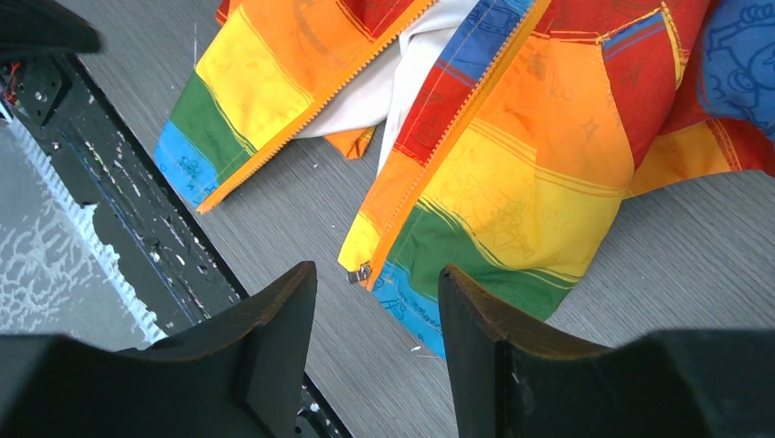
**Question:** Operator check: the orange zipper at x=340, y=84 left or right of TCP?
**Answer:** left

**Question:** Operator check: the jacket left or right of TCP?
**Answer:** right

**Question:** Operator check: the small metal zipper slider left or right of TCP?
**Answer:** left

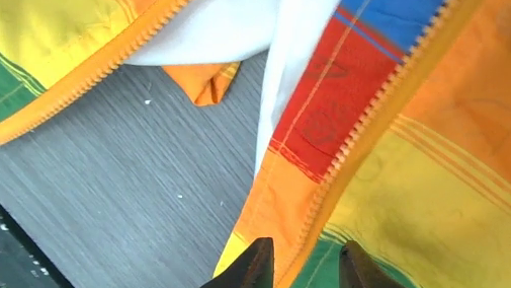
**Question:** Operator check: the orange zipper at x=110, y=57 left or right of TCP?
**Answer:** left

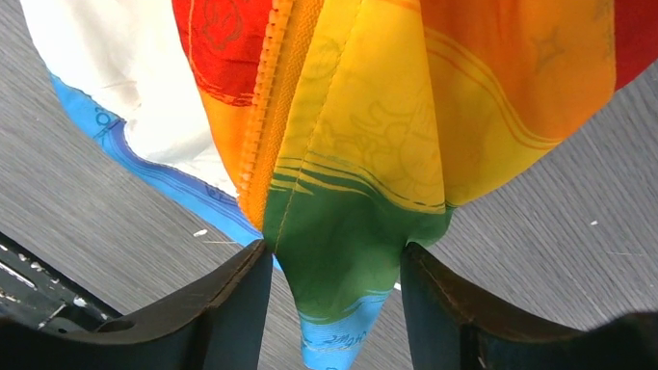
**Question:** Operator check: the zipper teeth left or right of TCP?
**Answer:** left

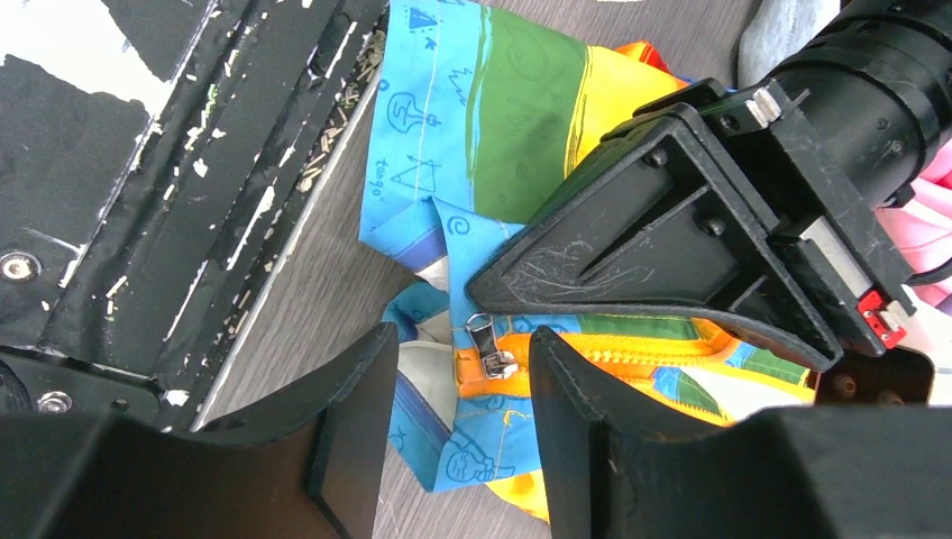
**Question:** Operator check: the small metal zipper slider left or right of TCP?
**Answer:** right

